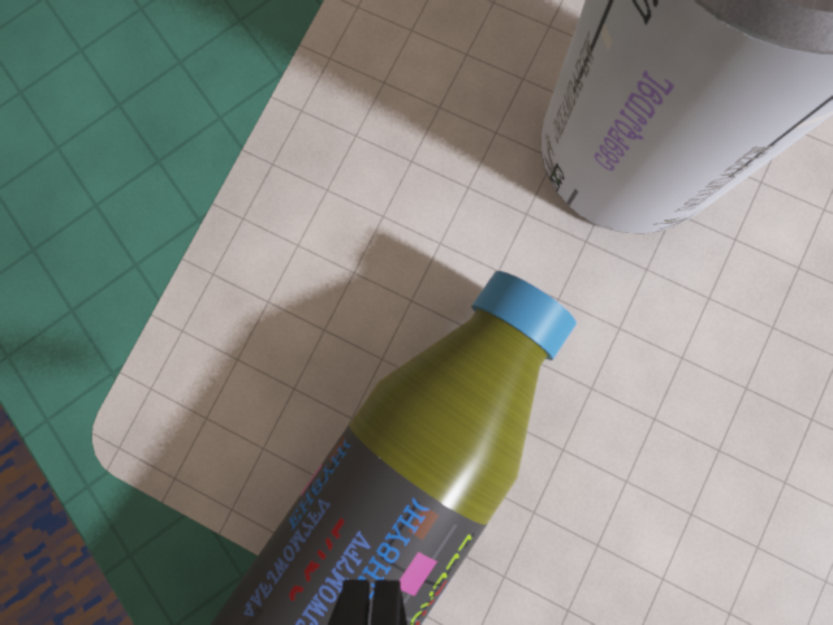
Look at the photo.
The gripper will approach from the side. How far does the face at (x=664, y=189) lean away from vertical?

0°

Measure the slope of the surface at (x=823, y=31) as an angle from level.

45°

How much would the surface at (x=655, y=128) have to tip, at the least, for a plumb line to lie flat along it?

0°

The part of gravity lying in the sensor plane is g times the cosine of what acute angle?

82°

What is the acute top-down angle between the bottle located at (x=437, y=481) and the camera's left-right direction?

55°

